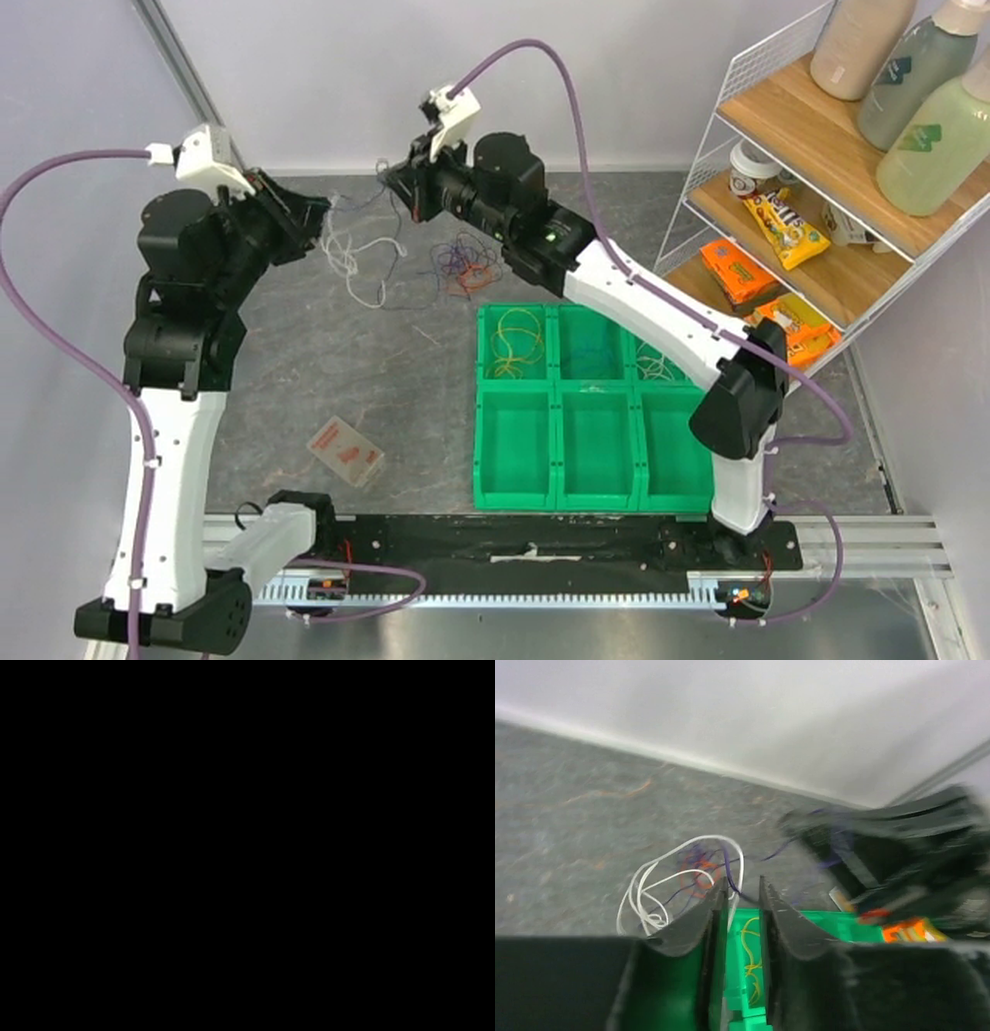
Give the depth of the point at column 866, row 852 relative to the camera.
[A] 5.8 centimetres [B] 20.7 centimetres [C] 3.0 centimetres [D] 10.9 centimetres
B
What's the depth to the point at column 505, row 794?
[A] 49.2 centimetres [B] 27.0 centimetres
A
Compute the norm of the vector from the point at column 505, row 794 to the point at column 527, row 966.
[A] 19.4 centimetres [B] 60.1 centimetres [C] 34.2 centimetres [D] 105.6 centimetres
B
